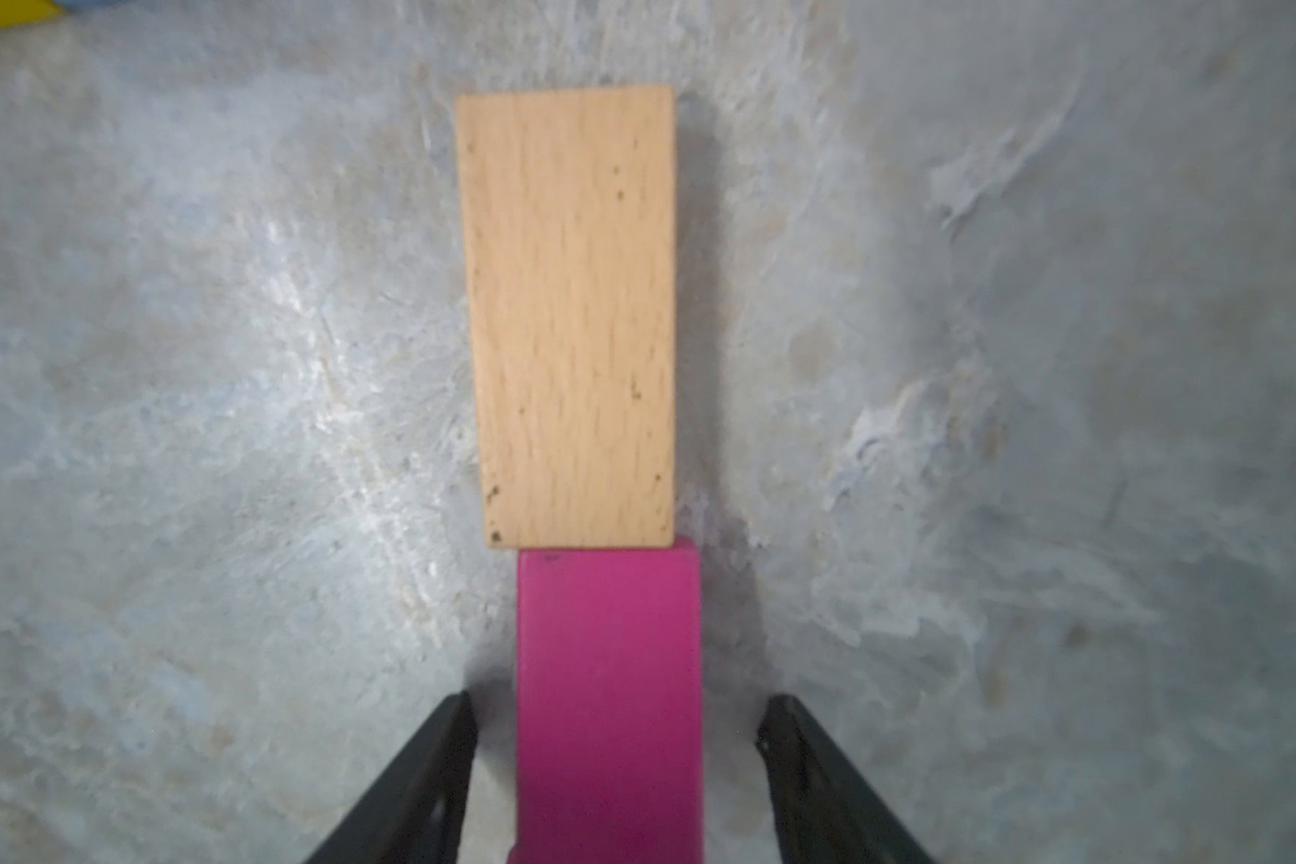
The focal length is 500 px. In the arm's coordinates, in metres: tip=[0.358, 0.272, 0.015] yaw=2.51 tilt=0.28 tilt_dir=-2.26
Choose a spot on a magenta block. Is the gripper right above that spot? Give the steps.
Magenta block: pixel (608, 705)
Going straight down, the gripper lands at: (630, 724)
Gap right in the image ~ -0.003 m
Gap up in the image ~ 0.015 m
Image right, in the arm's axes = (cos(yaw), sin(yaw)) = (cos(2.51), sin(2.51)) = (-0.807, 0.590)
Image up, in the arm's axes = (-sin(yaw), cos(yaw)) = (-0.590, -0.807)
Move = gap right * image right + gap up * image up = -0.003 * (-0.807, 0.590) + 0.015 * (-0.590, -0.807) = (-0.006, -0.014) m
Goal = tip + move = (0.358, 0.272) + (-0.006, -0.014) = (0.352, 0.258) m
Length of the move = sqrt((-0.006)**2 + (-0.014)**2) = 0.015 m
Lined up (within 0.02 m)? 0.015 < 0.02, so yes
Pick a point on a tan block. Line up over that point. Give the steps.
Tan block: pixel (569, 313)
Going straight down, the gripper lands at: (630, 724)
Gap right in the image ~ -0.009 m
Gap up in the image ~ 0.072 m
Image right, in the arm's axes = (cos(yaw), sin(yaw)) = (cos(2.51), sin(2.51)) = (-0.807, 0.590)
Image up, in the arm's axes = (-sin(yaw), cos(yaw)) = (-0.590, -0.807)
Move = gap right * image right + gap up * image up = -0.009 * (-0.807, 0.590) + 0.072 * (-0.590, -0.807) = (-0.035, -0.063) m
Goal = tip + move = (0.358, 0.272) + (-0.035, -0.063) = (0.323, 0.209) m
Length of the move = sqrt((-0.035)**2 + (-0.063)**2) = 0.072 m
Lined up before moving (within 0.02 m)? 0.072 >= 0.02, so no
